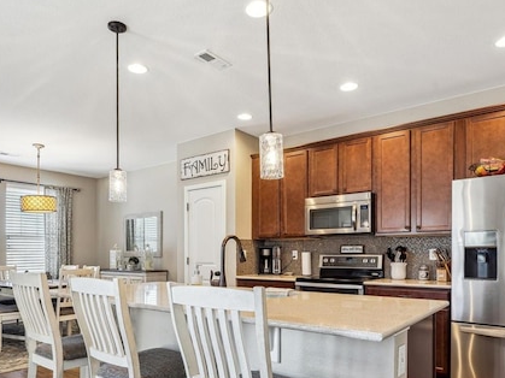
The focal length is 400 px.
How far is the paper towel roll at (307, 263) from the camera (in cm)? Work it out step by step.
Edges: (306, 251), (306, 276)
Real span ≈ 30.5 cm
Span in the image = 276 - 251 = 25 px
Distance from the camera = focal length × real span / span in the image = 400 × 30.5 / 25 = 488.0 cm
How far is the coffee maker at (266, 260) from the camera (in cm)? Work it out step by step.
Edges: (265, 246), (265, 274)
Real span ≈ 35.1 cm
Span in the image = 274 - 246 = 28 px
Distance from the camera = focal length × real span / span in the image = 400 × 35.1 / 28 = 501.4 cm
